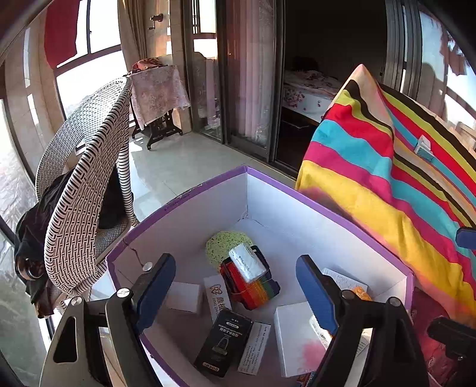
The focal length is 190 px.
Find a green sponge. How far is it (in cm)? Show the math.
Position in the image: (222, 242)
Endpoints: (208, 259), (242, 232)
Span in pixels = √((242 - 208)² + (259 - 232)²) = 43 px
Real span ≈ 7.1 cm
Depth = focal length × real span / span in pixels = 190 × 7.1 / 43 = 31.4 cm
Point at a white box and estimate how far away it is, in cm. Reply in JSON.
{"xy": [258, 344], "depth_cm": 16.6}
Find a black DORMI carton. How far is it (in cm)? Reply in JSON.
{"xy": [225, 341], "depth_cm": 16.8}
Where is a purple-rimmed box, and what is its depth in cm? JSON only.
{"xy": [288, 226], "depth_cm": 27.4}
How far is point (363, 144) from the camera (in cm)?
22.9
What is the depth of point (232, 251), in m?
0.24
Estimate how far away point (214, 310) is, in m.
0.21
